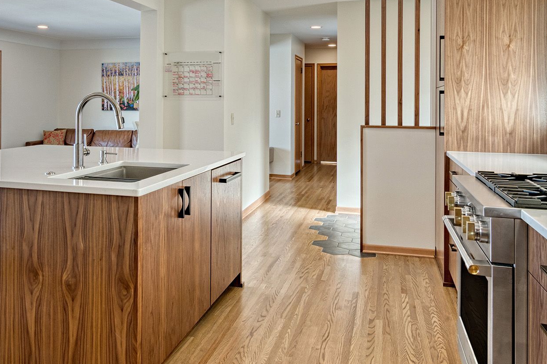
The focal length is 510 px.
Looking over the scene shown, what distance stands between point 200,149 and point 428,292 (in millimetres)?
2308

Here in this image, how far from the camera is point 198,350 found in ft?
7.99

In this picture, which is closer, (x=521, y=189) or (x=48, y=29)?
(x=521, y=189)

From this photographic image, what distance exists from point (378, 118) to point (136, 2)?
2.87m

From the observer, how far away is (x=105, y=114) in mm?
8979

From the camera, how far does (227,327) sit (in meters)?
2.70

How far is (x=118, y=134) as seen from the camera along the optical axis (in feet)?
27.7

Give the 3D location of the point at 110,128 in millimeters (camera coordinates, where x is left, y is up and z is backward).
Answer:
(2962, 971, -9106)

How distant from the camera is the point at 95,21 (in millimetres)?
6925

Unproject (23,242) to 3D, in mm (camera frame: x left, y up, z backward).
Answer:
(961, -232, -1919)

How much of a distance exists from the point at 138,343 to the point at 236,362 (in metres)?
0.59

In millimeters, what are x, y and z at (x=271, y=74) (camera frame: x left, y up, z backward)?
(37, 1710, -8137)

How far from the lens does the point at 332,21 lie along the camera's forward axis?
7.03 m

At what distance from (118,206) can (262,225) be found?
10.9ft

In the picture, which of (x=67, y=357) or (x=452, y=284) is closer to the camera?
(x=67, y=357)

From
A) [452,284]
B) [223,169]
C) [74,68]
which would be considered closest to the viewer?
[223,169]

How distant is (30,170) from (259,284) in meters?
1.69

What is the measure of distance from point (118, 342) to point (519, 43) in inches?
106

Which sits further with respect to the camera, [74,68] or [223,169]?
[74,68]

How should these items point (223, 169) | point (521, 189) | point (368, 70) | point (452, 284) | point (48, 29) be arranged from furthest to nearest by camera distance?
1. point (48, 29)
2. point (368, 70)
3. point (452, 284)
4. point (223, 169)
5. point (521, 189)

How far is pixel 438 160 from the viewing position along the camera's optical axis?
145 inches

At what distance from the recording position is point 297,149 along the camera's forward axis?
9.32 m

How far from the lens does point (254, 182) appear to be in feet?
19.6
